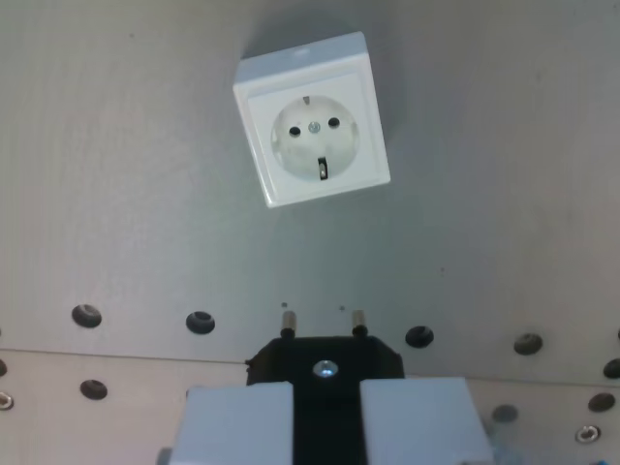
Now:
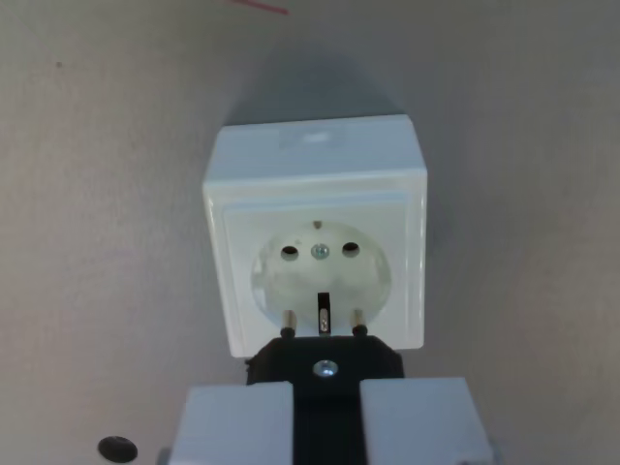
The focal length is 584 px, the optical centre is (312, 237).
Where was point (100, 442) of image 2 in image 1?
[187, 318]
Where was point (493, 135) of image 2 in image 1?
[422, 37]
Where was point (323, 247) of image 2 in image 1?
[315, 124]
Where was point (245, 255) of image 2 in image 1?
[265, 127]
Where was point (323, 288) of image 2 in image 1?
[320, 154]
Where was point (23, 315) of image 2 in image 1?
[124, 222]
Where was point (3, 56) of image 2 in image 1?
[95, 35]
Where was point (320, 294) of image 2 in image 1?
[319, 159]
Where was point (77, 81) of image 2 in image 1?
[144, 44]
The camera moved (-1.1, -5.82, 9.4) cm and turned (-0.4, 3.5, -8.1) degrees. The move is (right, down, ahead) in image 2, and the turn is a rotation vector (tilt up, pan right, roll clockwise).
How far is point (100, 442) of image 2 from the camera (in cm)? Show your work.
Match in image 1: (187, 318)
Lens distortion: small
With the camera's turn undone = (187, 318) rotated by (0.4, -3.5, 8.1) degrees = (139, 294)
Parallax in y = 294 - 442 = -148 px
Pixels from centre = 294 - 237 = 57 px
Depth = (focal length × move down - pixels from centre × move ahead) / parallax = (584 × (-5.82) - 57 × 9.4) / (-148) = (-3398.88 - 535.8) / (-148) = -3934.68 / (-148) = 26.6 cm
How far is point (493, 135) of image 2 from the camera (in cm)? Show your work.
Match in image 1: (422, 37)
Lens distortion: small
With the camera's turn undone = (422, 37) rotated by (0.4, -3.5, 8.1) degrees = (413, 50)
Parallax in y = 50 - 135 = -85 px
Pixels from centre = 50 - 237 = -187 px
Depth = (focal length × move down - pixels from centre × move ahead) / parallax = (584 × (-5.82) - (-187) × 9.4) / (-85) = (-3398.88 - (-1757.8)) / (-85) = -1641.08 / (-85) = 19.3 cm
